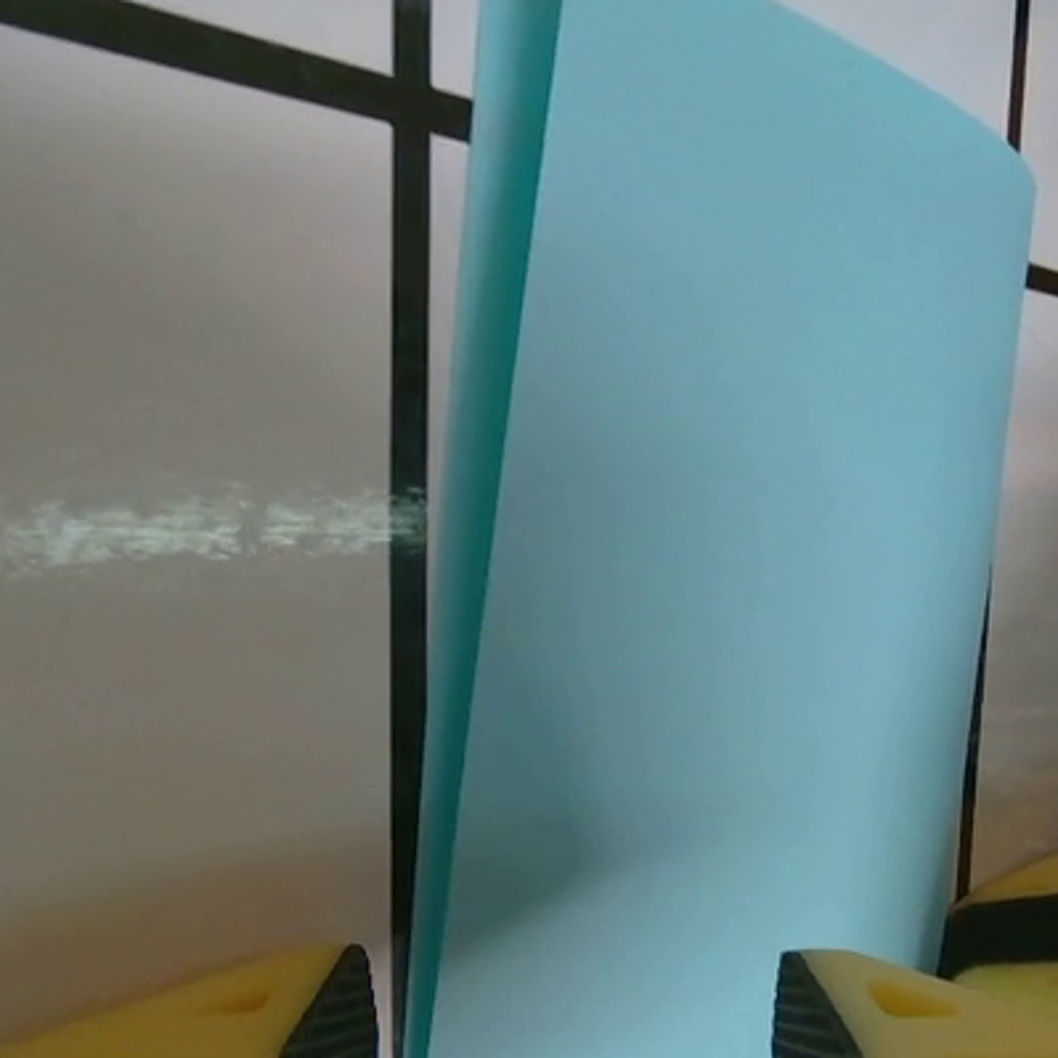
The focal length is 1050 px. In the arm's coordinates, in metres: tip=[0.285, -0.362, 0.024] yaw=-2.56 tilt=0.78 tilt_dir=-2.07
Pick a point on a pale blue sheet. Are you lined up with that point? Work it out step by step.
Pale blue sheet: at (714, 680)
Spot straight below the gripper: (478, 941)
Error right in the image ≈ 0.033 m
Error up in the image ≈ 0.024 m
Image right, in the arm's axes = (cos(yaw), sin(yaw)) = (cos(-2.56), sin(-2.56)) = (-0.836, -0.549)
Image up, in the arm's axes = (-sin(yaw), cos(yaw)) = (0.549, -0.836)
Move = error right × image right + error up × image up = 0.033 × (-0.836, -0.549) + 0.024 × (0.549, -0.836) = (-0.014, -0.038) m
Goal = tip + move = (0.285, -0.362) + (-0.014, -0.038) = (0.271, -0.400) m
Distance to move = √((-0.014)² + (-0.038)²) = 0.040 m
Lined up (within 0.02 m)? 0.040 ≥ 0.02, so no
